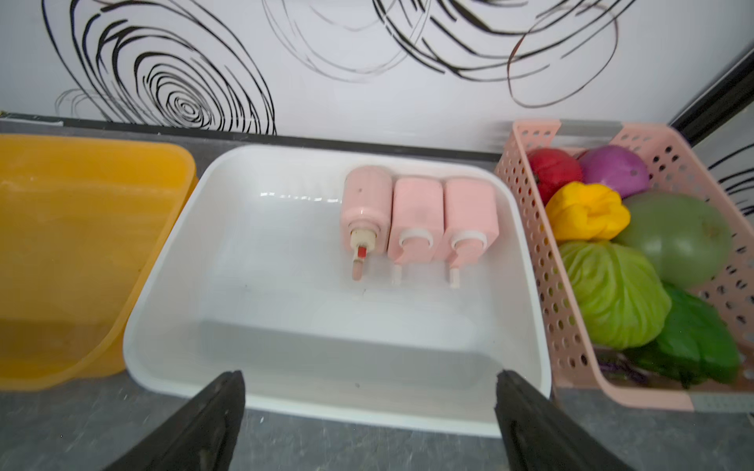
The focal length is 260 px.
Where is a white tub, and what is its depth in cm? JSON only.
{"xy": [195, 285], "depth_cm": 28.4}
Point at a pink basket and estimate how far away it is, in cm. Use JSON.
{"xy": [531, 228], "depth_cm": 29.0}
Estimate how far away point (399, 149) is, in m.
0.45
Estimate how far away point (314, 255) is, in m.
0.33
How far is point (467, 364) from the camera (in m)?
0.27
